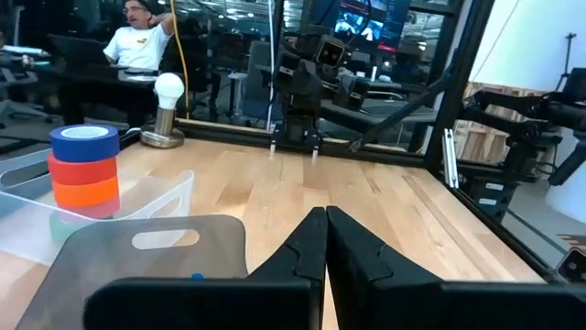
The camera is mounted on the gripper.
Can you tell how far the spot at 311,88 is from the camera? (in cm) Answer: 53.9 cm
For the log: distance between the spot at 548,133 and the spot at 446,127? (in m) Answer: 0.265 m
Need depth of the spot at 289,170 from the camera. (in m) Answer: 0.642 m
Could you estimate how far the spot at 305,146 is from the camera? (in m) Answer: 0.749 m
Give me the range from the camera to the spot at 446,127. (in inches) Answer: 29.1 in
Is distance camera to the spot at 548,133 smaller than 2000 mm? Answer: yes
